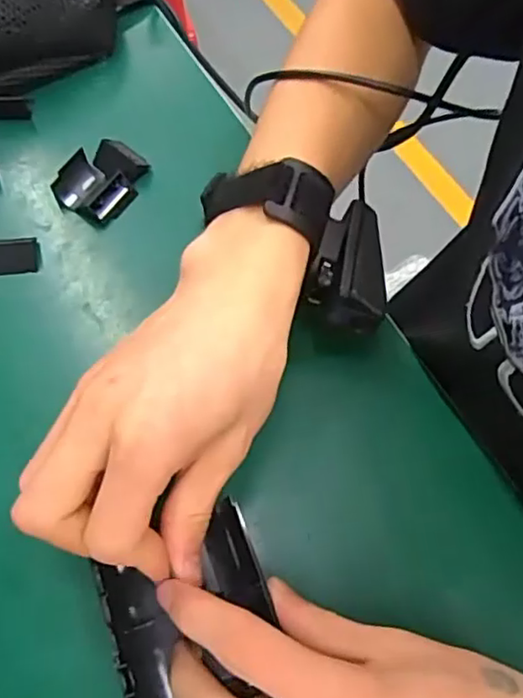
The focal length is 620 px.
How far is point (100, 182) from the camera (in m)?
0.375
